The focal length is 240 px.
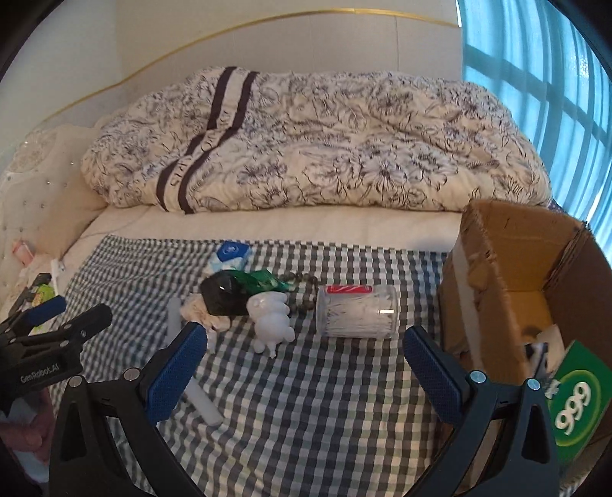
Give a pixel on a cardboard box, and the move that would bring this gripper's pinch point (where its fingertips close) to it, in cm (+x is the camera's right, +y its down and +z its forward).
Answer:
(493, 264), offset (13.7, -3.1, 0.4)

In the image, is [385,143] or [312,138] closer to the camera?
[385,143]

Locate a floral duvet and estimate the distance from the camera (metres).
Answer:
[325, 145], 0.490 metres

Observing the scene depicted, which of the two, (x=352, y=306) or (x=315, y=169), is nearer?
(x=352, y=306)

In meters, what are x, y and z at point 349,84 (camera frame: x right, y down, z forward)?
(0.138, -0.544, 0.592)

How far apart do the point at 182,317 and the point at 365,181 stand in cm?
38.2

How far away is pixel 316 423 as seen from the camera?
0.651 ft

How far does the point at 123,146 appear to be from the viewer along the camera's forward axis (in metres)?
0.595

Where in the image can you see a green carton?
[574, 398]

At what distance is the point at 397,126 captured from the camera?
515 millimetres

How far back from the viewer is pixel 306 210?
471mm

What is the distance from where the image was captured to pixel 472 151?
390 mm

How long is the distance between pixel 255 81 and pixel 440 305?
91.8 centimetres

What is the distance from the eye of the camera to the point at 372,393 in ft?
0.700

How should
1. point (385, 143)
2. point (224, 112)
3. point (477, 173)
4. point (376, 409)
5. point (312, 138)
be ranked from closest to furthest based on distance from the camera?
point (376, 409) < point (477, 173) < point (385, 143) < point (312, 138) < point (224, 112)

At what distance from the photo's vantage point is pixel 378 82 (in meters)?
0.557

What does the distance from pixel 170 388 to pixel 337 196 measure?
1.365 ft

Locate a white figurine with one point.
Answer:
(270,319)

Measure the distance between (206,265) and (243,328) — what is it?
0.480 ft

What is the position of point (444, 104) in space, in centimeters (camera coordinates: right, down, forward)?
(37.6, -41.5, 46.0)

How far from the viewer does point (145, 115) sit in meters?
0.628
